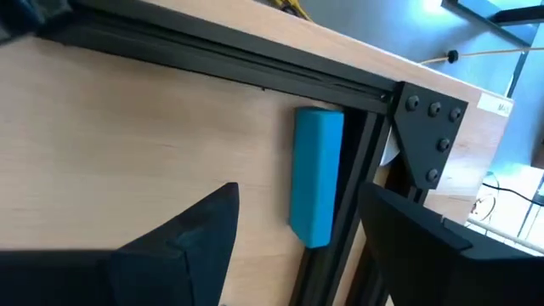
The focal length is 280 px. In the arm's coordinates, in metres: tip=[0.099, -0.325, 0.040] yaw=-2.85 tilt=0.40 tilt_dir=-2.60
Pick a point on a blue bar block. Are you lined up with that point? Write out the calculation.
Blue bar block: pixel (316, 173)
Spot straight below the gripper: (256, 162)
Error right in the image ≈ 0.026 m
Error up in the image ≈ -0.004 m
Image right, in the arm's axes = (cos(yaw), sin(yaw)) = (cos(-2.85), sin(-2.85)) = (-0.958, -0.287)
Image up, in the arm's axes = (-sin(yaw), cos(yaw)) = (0.287, -0.958)
Move = error right * image right + error up * image up = 0.026 * (-0.958, -0.287) + (-0.004) * (0.287, -0.958) = (-0.026, -0.004) m
New position = tip + move = (0.099, -0.325) + (-0.026, -0.004) = (0.073, -0.329) m
Distance to move = sqrt((-0.026)^2 + (-0.004)^2) = 0.026 m
Lined up (within 0.02 m)? 0.026 >= 0.02, so no
